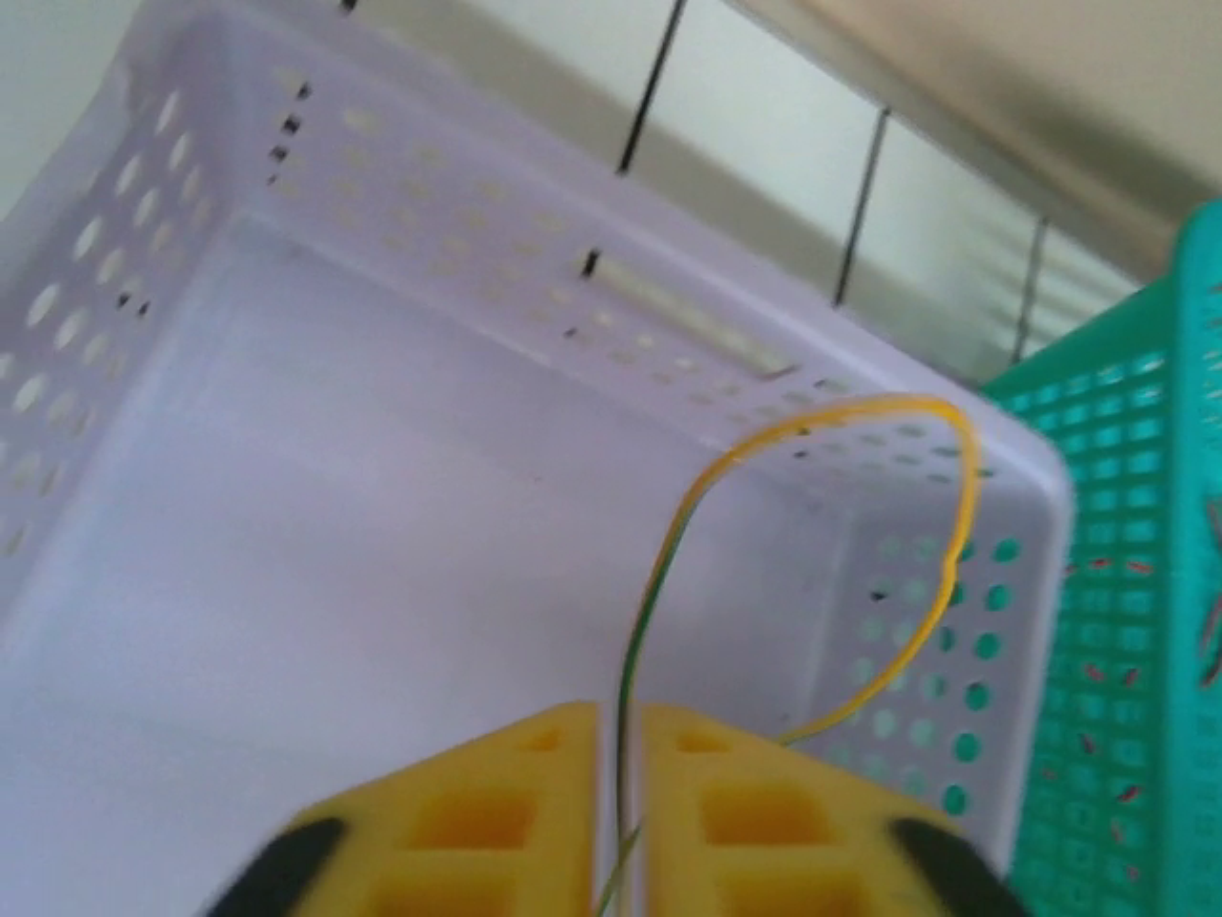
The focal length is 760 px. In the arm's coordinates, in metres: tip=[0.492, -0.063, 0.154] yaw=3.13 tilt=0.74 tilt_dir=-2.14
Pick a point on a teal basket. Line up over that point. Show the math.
Teal basket: pixel (1121, 810)
Where the gripper would land: (407, 646)
Error right in the image ~ 0.170 m
Error up in the image ~ -0.041 m
Image right, in the arm's axes = (cos(yaw), sin(yaw)) = (cos(3.13), sin(3.13)) = (-1.000, 0.012)
Image up, in the arm's axes = (-sin(yaw), cos(yaw)) = (-0.012, -1.000)
Move = error right * image right + error up * image up = 0.170 * (-1.000, 0.012) + (-0.041) * (-0.012, -1.000) = (-0.170, 0.043) m
New position = tip + move = (0.492, -0.063) + (-0.170, 0.043) = (0.322, -0.020) m
Distance to move = sqrt((-0.170)**2 + 0.043**2) = 0.175 m
Lined up before the move (within 0.02 m)? 0.175 >= 0.02, so no
